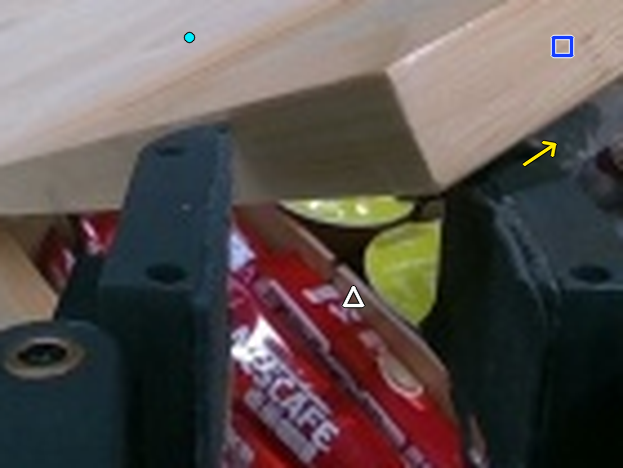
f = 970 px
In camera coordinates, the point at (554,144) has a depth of 32.2 centimeters.
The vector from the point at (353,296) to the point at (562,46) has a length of 18.3 centimeters.
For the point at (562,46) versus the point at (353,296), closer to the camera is the point at (562,46).
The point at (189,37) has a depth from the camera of 45.3 centimeters.
